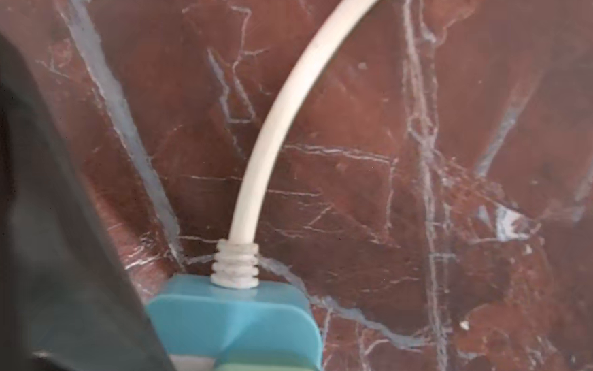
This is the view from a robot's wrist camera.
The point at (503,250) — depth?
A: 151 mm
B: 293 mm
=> A
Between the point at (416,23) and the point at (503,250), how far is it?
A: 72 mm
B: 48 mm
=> A
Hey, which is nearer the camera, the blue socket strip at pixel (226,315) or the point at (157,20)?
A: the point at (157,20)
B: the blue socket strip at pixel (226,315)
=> B
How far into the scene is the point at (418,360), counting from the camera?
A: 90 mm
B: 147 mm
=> B
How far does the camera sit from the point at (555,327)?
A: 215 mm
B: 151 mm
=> B
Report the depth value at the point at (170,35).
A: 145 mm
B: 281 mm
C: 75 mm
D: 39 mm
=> A
